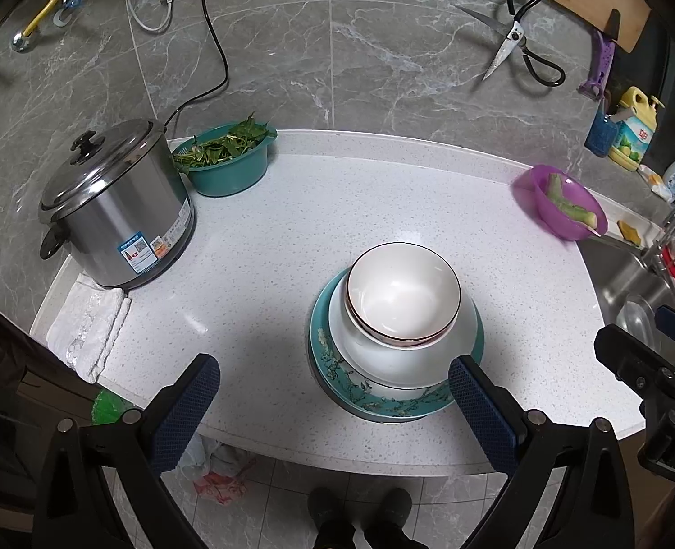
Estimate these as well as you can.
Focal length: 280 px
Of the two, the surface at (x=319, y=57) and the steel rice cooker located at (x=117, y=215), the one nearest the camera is the steel rice cooker located at (x=117, y=215).
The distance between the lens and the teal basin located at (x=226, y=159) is 473 millimeters.
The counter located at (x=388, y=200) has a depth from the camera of 478 millimeters.
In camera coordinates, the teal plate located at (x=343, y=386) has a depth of 260 millimeters.
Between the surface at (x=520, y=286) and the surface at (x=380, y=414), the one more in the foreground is the surface at (x=380, y=414).
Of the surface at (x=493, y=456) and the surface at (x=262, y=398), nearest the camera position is the surface at (x=493, y=456).
